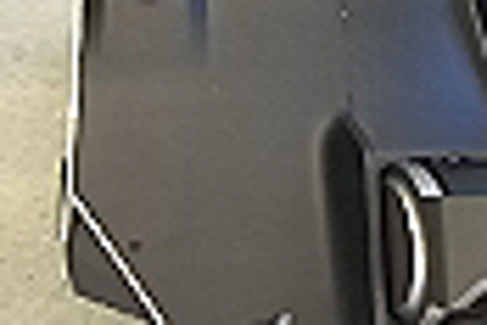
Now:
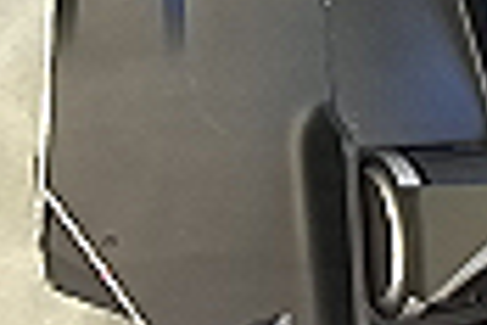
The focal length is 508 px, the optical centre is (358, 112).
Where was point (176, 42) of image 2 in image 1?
[200, 51]
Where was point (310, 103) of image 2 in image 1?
[330, 114]
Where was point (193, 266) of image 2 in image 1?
[215, 272]
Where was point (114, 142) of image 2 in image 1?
[140, 150]
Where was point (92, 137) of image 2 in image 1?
[118, 144]
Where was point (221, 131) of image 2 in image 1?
[243, 139]
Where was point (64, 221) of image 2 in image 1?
[92, 227]
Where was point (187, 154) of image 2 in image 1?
[210, 161]
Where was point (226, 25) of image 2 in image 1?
[248, 35]
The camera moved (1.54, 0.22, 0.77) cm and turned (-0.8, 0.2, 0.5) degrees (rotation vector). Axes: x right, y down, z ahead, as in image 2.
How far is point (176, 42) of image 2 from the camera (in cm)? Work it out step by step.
Match in image 1: (200, 51)
Lens distortion: small
With the camera's turn undone = (200, 51) rotated by (0.8, -0.2, -0.5) degrees = (197, 45)
Disparity in x = 197 - 176 = 21 px
Pixels from centre = 197 - 358 = -161 px
Depth = (focal length · move right - pixels from centre · move ahead) / disparity = (508 · 1.54 - (-161) · 0.77) / 21 = (782.32 - (-123.97)) / 21 = 906.29 / 21 = 43.2 cm
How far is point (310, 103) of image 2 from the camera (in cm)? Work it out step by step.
Match in image 1: (330, 114)
Lens distortion: small
With the camera's turn undone = (330, 114) rotated by (0.8, -0.2, -0.5) degrees = (328, 107)
Disparity in x = 328 - 310 = 18 px
Pixels from centre = 328 - 358 = -30 px
Depth = (focal length · move right - pixels from centre · move ahead) / disparity = (508 · 1.54 - (-30) · 0.77) / 18 = (782.32 - (-23.1)) / 18 = 805.42 / 18 = 44.7 cm
